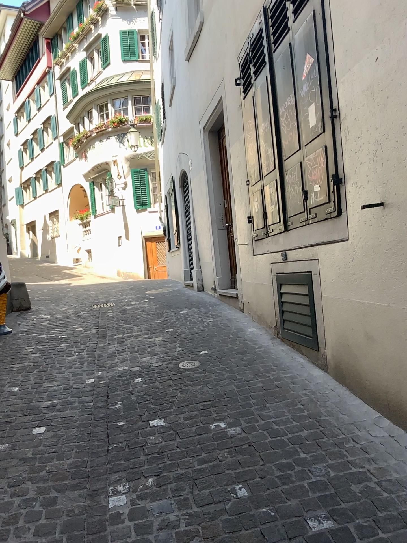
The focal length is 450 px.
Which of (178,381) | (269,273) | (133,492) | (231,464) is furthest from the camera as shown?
(269,273)

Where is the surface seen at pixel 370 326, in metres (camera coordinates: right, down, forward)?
(1.01, 0.34, 2.73)

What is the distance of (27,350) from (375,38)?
13.7ft

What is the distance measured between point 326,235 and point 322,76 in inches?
41.9

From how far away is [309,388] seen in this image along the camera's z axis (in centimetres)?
322

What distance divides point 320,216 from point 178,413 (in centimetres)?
172

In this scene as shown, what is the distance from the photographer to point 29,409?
127 inches

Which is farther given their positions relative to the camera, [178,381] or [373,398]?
[178,381]

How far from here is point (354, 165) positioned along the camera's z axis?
2.72 meters

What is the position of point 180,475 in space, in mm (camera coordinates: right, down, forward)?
(-123, 1048, 2316)

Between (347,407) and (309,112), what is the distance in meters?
2.04

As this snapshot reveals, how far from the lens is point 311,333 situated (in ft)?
12.2

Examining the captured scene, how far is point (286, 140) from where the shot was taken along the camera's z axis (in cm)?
381

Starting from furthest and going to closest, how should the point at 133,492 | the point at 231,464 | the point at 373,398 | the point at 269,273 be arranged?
the point at 269,273 → the point at 373,398 → the point at 231,464 → the point at 133,492

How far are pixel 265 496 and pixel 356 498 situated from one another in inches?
15.8

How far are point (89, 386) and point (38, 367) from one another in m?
0.80

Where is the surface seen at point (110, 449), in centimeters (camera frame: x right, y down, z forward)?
(-55, 105, 264)

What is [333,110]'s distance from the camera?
290cm

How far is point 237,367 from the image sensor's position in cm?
381

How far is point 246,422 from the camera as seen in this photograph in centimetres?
281

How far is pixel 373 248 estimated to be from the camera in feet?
8.58

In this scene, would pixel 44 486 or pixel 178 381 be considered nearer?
pixel 44 486
